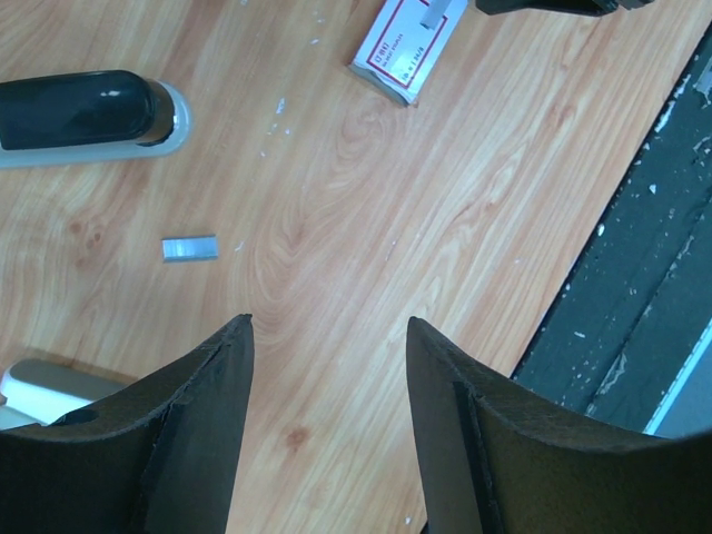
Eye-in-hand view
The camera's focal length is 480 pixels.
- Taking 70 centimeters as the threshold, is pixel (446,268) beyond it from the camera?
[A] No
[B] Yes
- A
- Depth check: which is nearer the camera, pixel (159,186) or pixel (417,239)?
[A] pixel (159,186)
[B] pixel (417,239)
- A
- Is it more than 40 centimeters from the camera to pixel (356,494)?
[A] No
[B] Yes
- A
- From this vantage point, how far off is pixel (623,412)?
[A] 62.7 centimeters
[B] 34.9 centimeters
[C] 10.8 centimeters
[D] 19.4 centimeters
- B
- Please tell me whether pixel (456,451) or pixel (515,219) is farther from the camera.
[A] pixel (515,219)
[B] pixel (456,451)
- A
